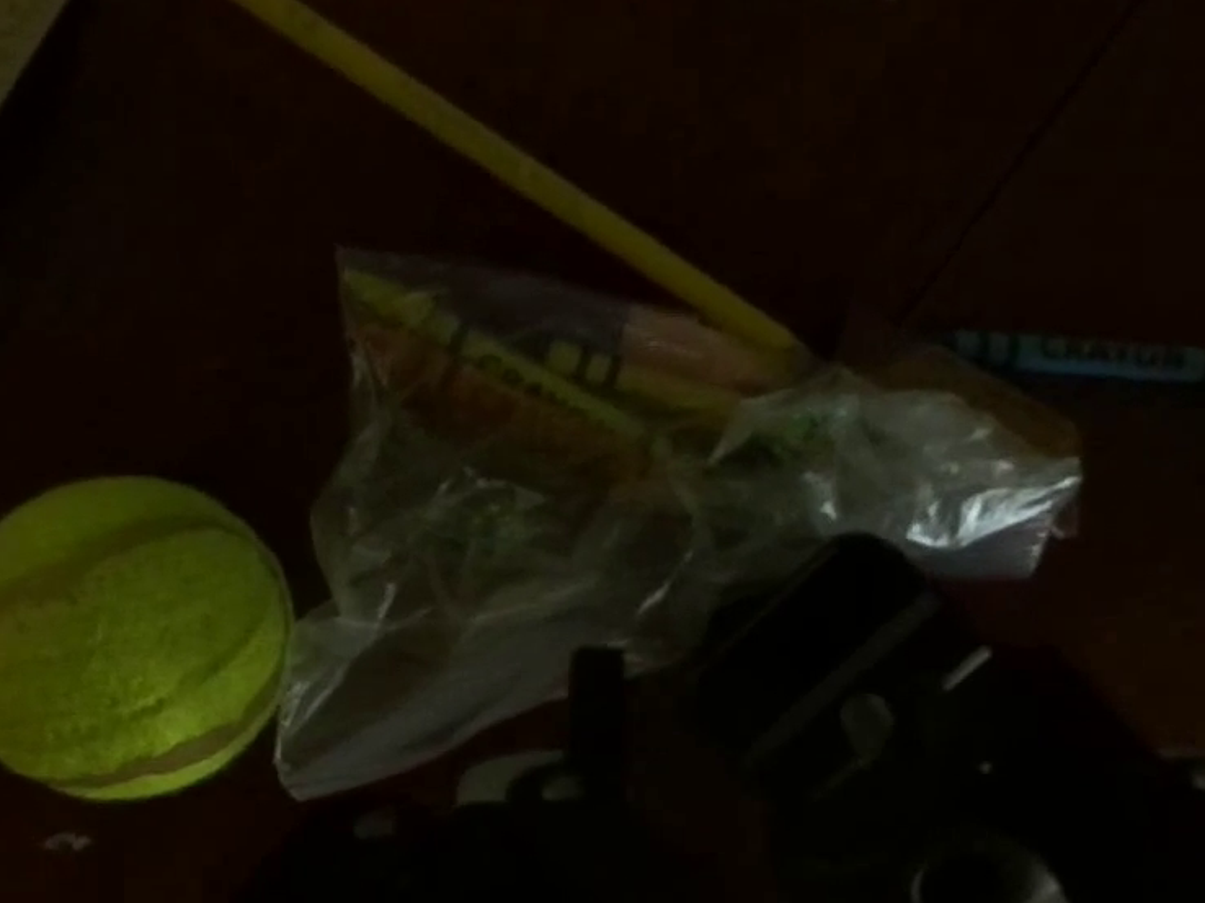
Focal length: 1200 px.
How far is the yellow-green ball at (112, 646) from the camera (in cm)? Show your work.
Real span ≈ 6.1 cm
Opposite edges: (83, 797), (146, 479)
Span in pixels = √((146 − 83)² + (797 − 479)²) = 324 px
Distance = focal length × real span ÷ span in pixels = 1200 × 6.1 ÷ 324 = 22.6 cm
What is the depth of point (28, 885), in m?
0.290
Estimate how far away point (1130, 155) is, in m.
0.256
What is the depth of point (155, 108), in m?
0.244
